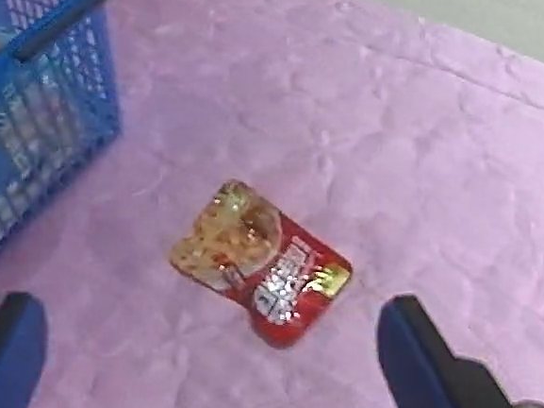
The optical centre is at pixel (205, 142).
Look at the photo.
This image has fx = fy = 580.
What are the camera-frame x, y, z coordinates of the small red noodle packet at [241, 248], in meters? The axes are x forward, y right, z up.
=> (0.270, 0.014, -0.047)
